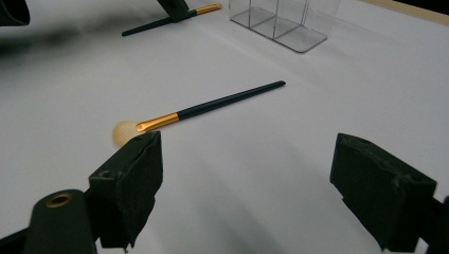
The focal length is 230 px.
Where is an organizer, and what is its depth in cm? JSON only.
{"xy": [293, 22], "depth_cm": 25.1}
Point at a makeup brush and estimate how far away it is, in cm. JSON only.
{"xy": [128, 129], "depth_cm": 19.1}
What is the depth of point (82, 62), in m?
0.276
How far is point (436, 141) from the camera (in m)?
0.180
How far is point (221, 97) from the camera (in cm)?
21.5
